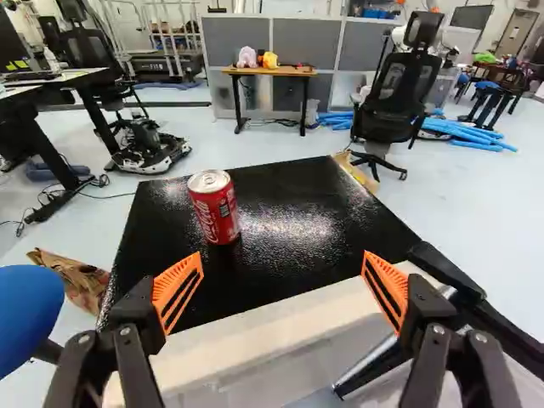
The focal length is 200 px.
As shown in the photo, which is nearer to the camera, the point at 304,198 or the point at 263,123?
the point at 304,198

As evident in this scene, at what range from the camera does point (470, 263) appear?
1.263 meters

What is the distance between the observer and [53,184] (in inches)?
69.08

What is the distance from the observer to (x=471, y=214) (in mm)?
1615

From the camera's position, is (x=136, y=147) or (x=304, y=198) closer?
(x=304, y=198)

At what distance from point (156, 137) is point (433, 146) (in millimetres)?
3214

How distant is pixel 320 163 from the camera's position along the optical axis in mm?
518

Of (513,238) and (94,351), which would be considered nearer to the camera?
(94,351)

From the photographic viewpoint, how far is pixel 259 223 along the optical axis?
354 mm

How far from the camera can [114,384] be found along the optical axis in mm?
188

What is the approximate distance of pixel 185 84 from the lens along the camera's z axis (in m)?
4.526

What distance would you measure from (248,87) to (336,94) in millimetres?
1225

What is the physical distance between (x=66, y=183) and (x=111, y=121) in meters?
1.989

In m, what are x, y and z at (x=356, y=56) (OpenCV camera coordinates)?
(0.967, -1.993, 2.542)

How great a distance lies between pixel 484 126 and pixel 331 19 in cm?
250.0

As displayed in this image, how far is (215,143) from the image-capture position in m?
2.453

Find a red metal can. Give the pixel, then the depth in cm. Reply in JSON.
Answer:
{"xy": [217, 210], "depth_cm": 26.8}

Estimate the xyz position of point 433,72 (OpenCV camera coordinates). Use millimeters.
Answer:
(1038, -959, 1349)
